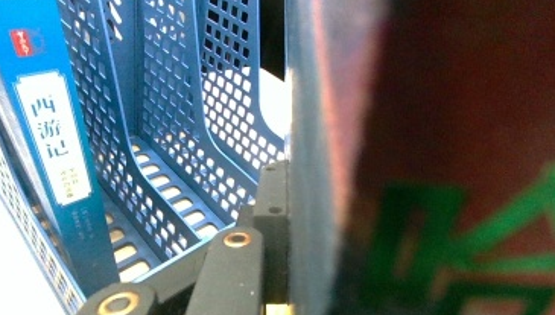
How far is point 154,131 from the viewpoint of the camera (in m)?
0.431

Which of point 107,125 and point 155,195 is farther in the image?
point 107,125

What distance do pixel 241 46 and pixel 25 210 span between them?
0.271m

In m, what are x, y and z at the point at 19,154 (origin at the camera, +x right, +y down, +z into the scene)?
(-0.150, -0.002, 0.193)

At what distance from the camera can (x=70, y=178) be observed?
0.648ft

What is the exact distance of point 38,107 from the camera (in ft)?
0.529

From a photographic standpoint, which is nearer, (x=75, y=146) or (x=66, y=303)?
(x=75, y=146)

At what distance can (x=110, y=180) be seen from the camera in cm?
35.0

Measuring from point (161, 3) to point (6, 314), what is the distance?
305 millimetres

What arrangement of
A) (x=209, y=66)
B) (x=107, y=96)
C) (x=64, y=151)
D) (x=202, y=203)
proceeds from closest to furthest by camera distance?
(x=64, y=151)
(x=107, y=96)
(x=202, y=203)
(x=209, y=66)

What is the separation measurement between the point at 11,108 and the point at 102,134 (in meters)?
0.176

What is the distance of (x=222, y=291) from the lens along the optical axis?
0.064 metres

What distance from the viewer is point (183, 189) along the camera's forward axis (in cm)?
40.4

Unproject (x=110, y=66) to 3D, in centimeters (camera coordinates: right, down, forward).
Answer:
(-13.2, -7.2, 26.4)

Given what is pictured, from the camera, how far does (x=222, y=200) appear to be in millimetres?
372

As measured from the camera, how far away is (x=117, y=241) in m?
0.329

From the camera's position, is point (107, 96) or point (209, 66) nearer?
point (107, 96)

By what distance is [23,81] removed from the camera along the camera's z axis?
0.151 meters

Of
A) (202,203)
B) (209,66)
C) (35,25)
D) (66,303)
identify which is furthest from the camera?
(209,66)

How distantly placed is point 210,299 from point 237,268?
1.0 cm

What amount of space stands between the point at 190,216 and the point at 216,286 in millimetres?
331

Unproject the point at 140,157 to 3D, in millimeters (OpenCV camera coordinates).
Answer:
(-179, 0, 436)

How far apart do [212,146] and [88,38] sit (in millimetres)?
144
